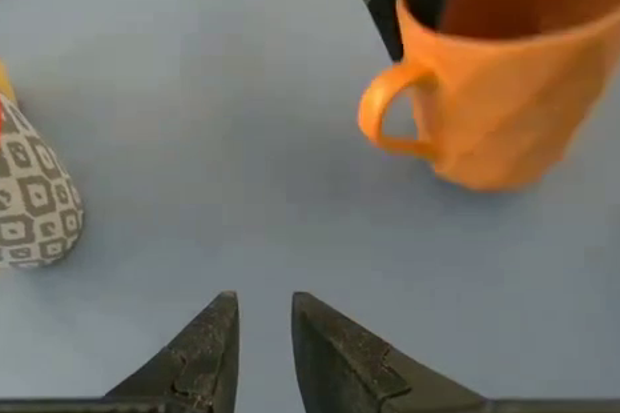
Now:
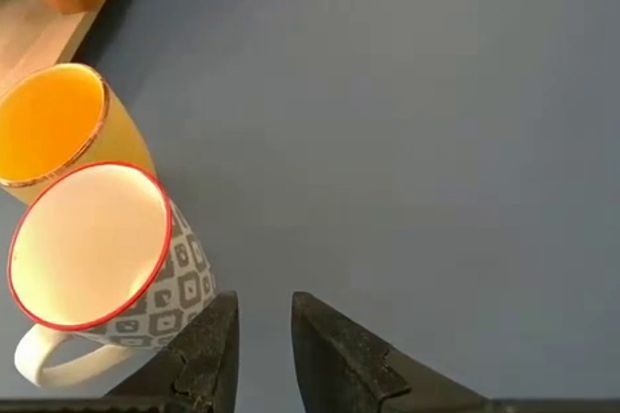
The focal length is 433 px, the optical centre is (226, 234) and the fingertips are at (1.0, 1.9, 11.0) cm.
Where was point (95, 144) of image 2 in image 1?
out of view
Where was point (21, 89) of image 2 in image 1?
out of view
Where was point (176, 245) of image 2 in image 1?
[9, 142]
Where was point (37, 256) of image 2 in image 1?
out of view
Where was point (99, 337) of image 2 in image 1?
out of view
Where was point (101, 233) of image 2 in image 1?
out of view
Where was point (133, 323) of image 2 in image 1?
out of view
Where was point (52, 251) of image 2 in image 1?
out of view
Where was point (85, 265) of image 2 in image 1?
out of view
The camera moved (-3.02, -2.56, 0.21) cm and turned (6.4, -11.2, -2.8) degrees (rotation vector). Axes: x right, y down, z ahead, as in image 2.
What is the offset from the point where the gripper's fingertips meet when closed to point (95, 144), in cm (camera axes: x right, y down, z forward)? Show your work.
Match in image 1: out of view, so can't triangulate
Depth ≈ 23.5 cm
Right of the camera = (x − centre x) × depth / focal length = (95 − 226) × 23.5 / 433 = -7.1 cm
Down from the camera = (y − centre y) × depth / focal length = (144 − 234) × 23.5 / 433 = -4.9 cm
From the fingertips = (right, down, depth) − fingertips = (-7.1, -4.9, 23.5) − (1.0, 1.9, 11.0) = (-8.1, -6.8, 12.5) cm
Between the fingers? no
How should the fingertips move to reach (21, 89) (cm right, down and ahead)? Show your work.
Match in image 1: out of view, so can't triangulate
Depth ≈ 27.1 cm
Right of the camera = (x − centre x) × depth / focal length = (21 − 226) × 27.1 / 433 = -12.8 cm
Down from the camera = (y − centre y) × depth / focal length = (89 − 234) × 27.1 / 433 = -9.1 cm
From the fingertips = (right, down, depth) − fingertips = (-12.8, -9.1, 27.1) − (1.0, 1.9, 11.0) = (-13.8, -11.0, 16.1) cm
Between the fingers? no
